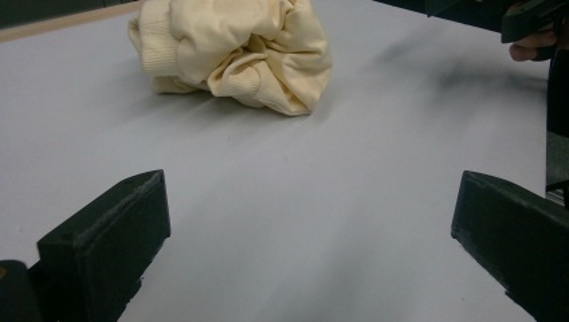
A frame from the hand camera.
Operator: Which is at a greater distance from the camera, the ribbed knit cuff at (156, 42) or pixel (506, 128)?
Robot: pixel (506, 128)
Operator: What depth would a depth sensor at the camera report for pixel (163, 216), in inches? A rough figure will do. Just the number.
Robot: 3
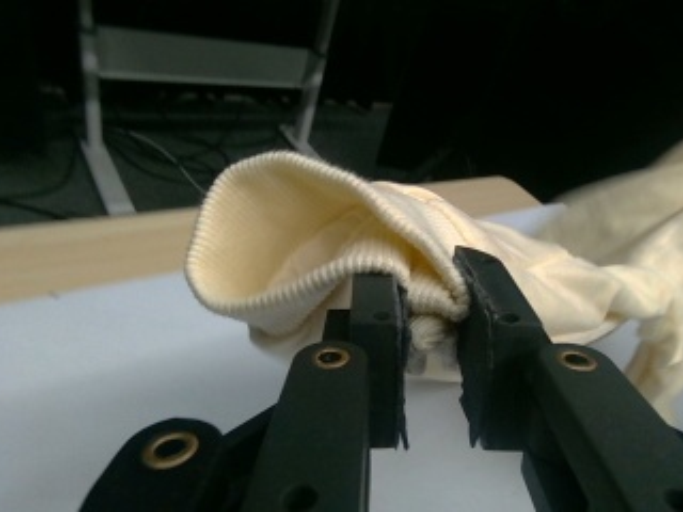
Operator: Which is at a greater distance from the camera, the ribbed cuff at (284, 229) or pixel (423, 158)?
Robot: pixel (423, 158)
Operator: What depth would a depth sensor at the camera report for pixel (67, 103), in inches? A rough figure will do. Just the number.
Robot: 66
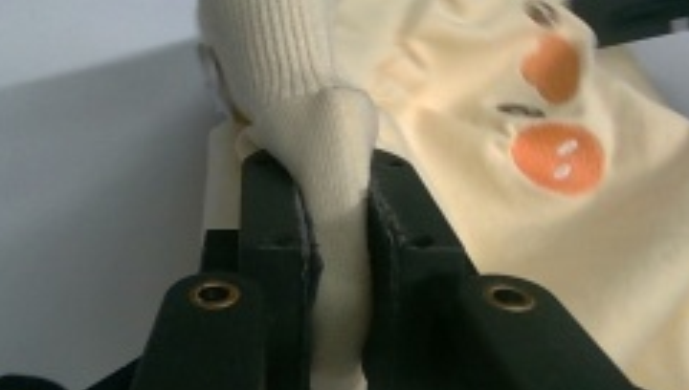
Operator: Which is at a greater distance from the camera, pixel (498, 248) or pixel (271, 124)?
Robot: pixel (498, 248)
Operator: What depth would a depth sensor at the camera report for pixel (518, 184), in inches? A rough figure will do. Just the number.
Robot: 8
